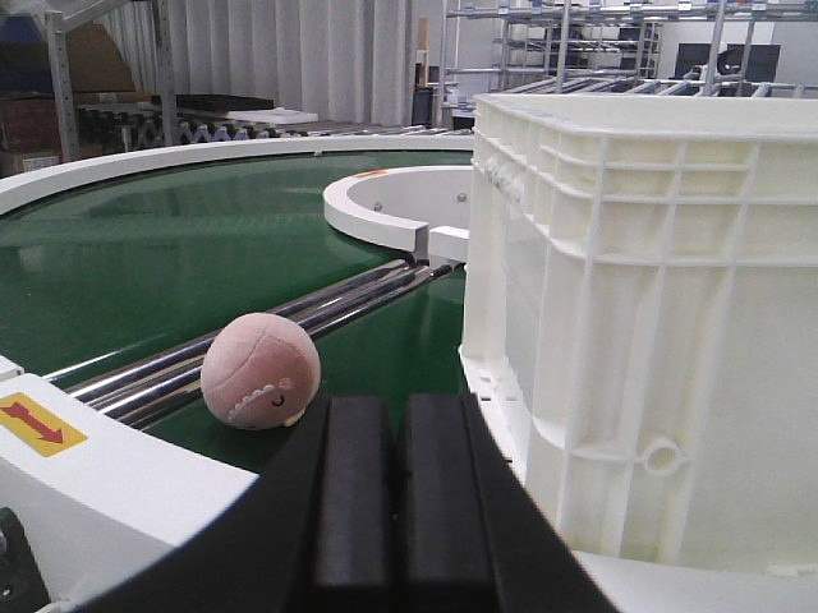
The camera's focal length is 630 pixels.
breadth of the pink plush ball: 82 mm
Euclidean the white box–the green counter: 681 mm
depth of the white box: 268 mm
